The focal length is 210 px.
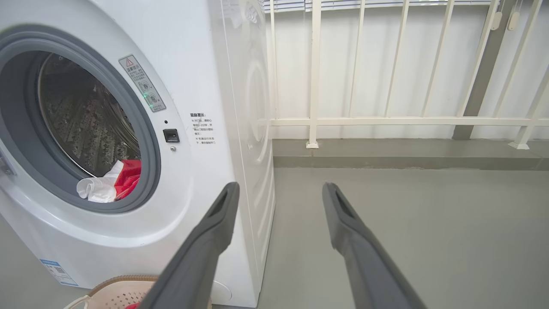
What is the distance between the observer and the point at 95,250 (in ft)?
1.599

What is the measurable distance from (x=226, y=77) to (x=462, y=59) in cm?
148.0

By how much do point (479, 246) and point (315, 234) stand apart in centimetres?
55.1

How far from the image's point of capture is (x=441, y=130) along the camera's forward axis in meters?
1.332

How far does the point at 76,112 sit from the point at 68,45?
18.09 inches

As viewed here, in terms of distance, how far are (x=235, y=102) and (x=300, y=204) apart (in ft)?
2.204

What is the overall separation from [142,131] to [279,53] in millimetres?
1086

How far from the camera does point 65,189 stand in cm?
44.3

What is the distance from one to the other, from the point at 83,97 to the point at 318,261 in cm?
91.7

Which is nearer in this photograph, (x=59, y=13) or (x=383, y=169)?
(x=59, y=13)

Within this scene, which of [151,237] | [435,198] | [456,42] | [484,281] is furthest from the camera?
[456,42]

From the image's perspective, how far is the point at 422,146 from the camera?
126.2 centimetres

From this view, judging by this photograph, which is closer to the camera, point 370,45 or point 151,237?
point 151,237

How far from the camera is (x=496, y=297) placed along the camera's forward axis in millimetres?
531

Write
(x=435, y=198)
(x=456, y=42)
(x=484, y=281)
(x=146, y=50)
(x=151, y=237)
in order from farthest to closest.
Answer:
(x=456, y=42) → (x=435, y=198) → (x=484, y=281) → (x=151, y=237) → (x=146, y=50)

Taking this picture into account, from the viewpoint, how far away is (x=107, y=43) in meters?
0.286

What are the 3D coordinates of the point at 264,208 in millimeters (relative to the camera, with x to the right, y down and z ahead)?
(-29, 111, 640)

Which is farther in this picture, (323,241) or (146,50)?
(323,241)

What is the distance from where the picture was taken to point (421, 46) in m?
1.090

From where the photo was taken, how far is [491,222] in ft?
2.532

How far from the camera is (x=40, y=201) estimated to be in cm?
46.1

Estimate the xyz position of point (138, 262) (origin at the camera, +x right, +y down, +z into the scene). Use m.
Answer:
(-0.318, 0.212, 0.486)

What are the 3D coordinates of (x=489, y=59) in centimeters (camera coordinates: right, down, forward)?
(117.4, -61.0, 107.9)
